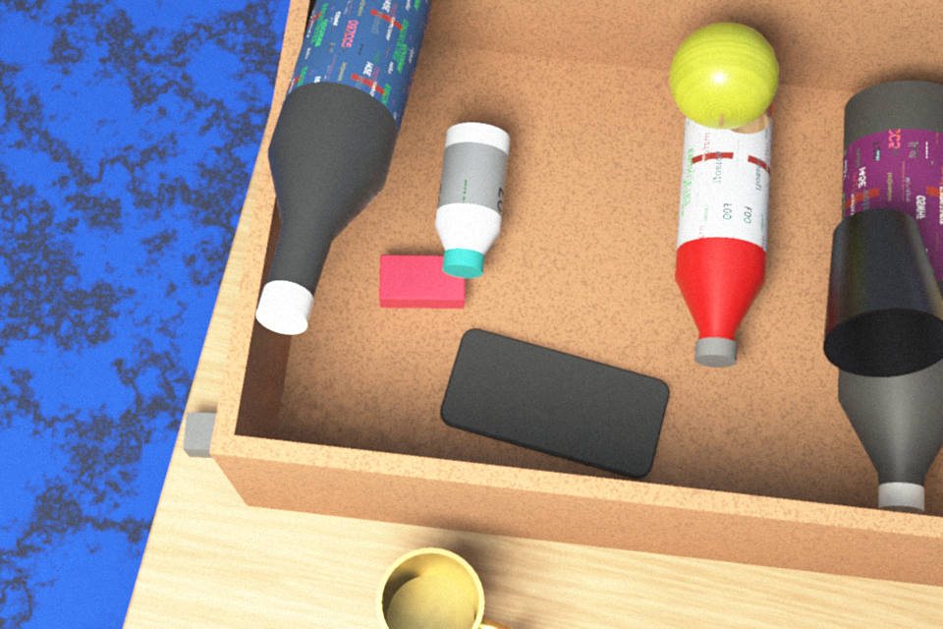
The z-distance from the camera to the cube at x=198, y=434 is 939 millimeters.
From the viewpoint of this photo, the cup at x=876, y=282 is 849 millimeters away.
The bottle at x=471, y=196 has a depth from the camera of 960 millimeters.
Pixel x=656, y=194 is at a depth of 1035 millimeters.
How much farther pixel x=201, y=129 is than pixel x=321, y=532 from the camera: 1132 millimeters.
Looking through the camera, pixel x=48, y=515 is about 1877 millimeters away.
